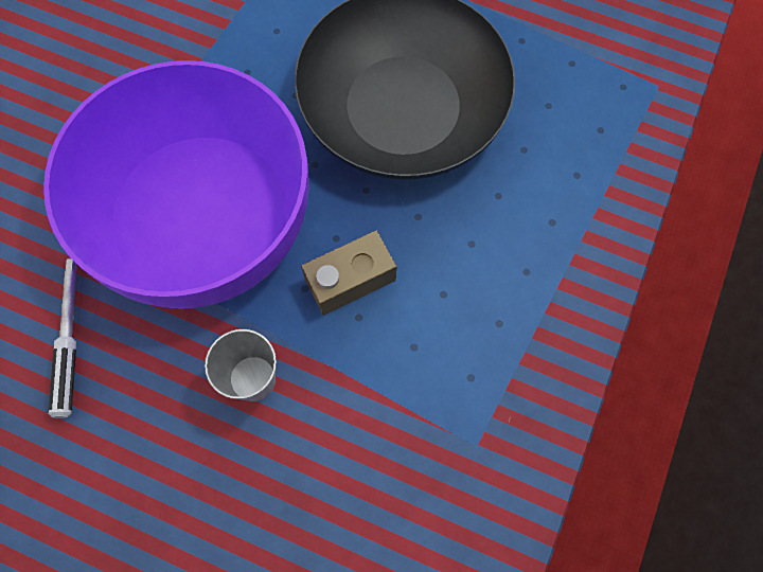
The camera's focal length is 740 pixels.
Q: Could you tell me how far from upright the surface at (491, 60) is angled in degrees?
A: 41°.
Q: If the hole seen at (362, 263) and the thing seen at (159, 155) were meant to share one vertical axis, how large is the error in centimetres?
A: 15.1cm.
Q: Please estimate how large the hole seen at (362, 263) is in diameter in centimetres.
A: 1.8cm.
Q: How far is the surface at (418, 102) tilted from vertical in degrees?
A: 90°.
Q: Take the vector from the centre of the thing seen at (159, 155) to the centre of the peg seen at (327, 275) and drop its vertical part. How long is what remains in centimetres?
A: 13.3cm.
